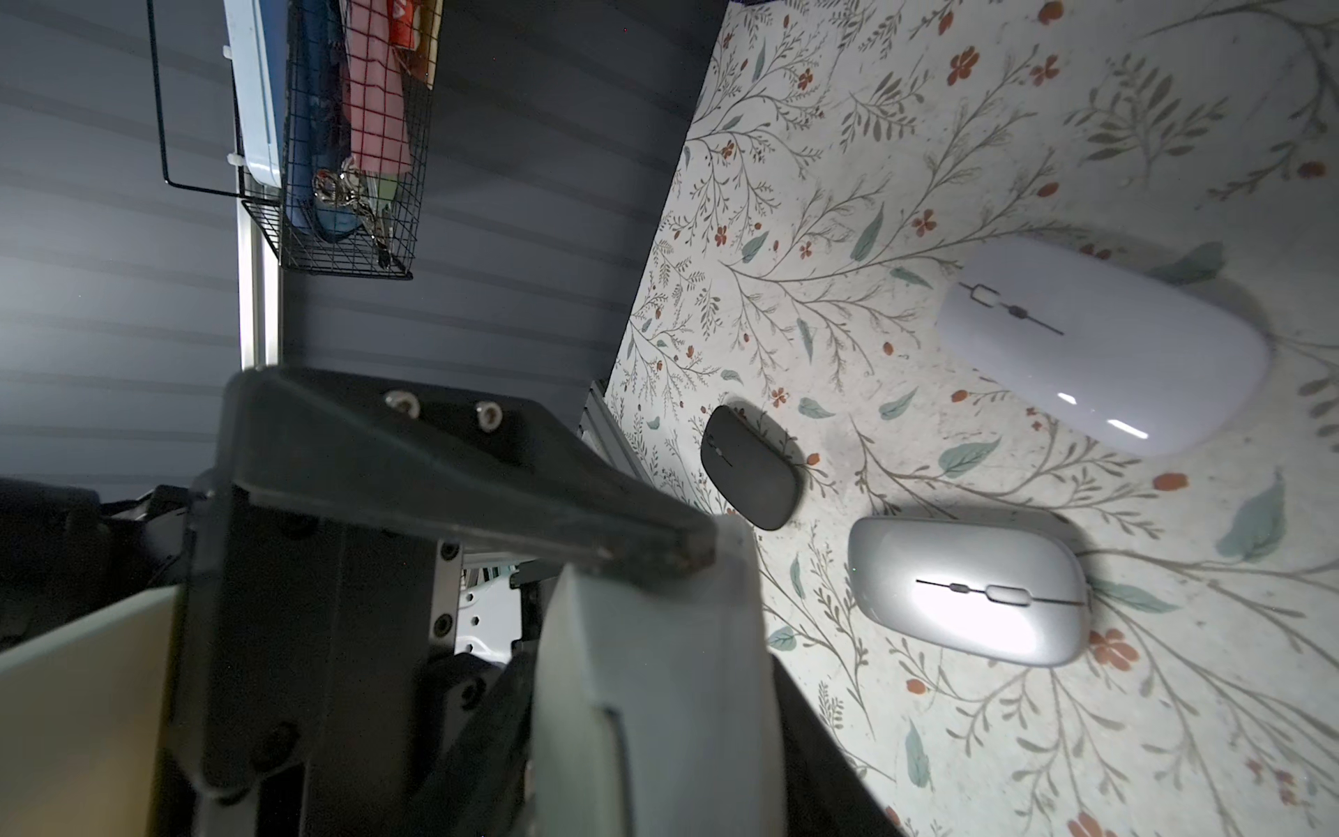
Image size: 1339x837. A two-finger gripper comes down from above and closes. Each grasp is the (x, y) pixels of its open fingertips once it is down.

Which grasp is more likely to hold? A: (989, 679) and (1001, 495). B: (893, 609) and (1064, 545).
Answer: A

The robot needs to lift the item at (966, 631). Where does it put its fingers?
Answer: [[944, 496], [957, 665]]

